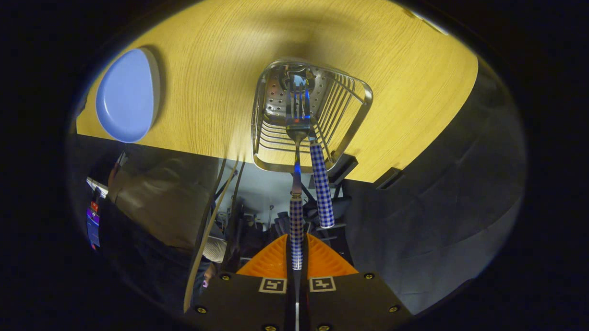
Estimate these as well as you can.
Camera-to-surface at <352, 199> range?
[a] 1.895 metres
[b] 1.023 metres
[b] 1.023 metres
How far into the scene is the surface at <353, 165>, counting from the camera?
[a] 0.294 metres
[b] 0.427 metres
[a] 0.294 metres
Depth to the surface at <224, 66>, please.
[a] 0.089 metres
[b] 0.034 metres
[c] 0.055 metres
[d] 0.144 metres
[d] 0.144 metres
distance the surface at <405, 264> and the surface at <342, 265>
[a] 0.817 metres
[b] 0.389 metres
[a] 0.817 metres
The surface at <393, 272> is how far from the camera?
[a] 1.697 metres
[b] 3.090 metres
[c] 0.512 metres
[d] 0.932 metres
[c] 0.512 metres
In three-dimensional space, how far apart are the surface at <224, 66> and the surface at <393, 272>?
[a] 1.997 metres
[b] 1.060 metres
[b] 1.060 metres
0.5 metres: is the surface at <237, 123> farther than that from the camera?
[a] No
[b] Yes
[a] No
What depth does the camera see the surface at <405, 264> at?
[a] 0.251 metres
[b] 0.907 metres
[c] 0.477 metres
[d] 1.725 metres
[c] 0.477 metres
